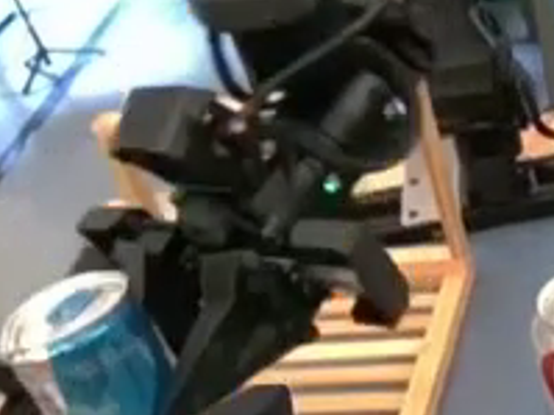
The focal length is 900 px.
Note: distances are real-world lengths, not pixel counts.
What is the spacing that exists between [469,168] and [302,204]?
1.051 feet

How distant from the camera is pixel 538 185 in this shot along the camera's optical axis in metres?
0.73

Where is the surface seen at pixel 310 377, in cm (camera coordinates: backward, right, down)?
(-61.3, 2.3, 11.3)

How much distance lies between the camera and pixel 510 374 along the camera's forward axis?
57.2 cm

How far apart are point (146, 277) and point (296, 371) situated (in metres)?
0.22

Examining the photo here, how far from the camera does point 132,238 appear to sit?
457mm

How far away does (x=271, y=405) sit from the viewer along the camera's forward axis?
103 millimetres

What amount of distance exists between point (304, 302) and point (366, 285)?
0.03 metres

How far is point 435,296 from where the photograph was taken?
25.47 inches

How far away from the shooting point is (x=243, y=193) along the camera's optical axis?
0.43 meters

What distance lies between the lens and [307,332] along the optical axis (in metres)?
0.43

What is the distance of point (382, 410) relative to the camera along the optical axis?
22.21 inches

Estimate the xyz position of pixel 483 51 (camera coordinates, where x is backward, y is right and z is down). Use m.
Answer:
(-0.665, 0.152, -0.117)

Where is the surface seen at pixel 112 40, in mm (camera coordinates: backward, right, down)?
(-3791, -591, -633)

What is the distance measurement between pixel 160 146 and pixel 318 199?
0.07 meters

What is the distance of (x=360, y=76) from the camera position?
46.2 centimetres

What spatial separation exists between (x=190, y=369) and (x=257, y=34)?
156 mm
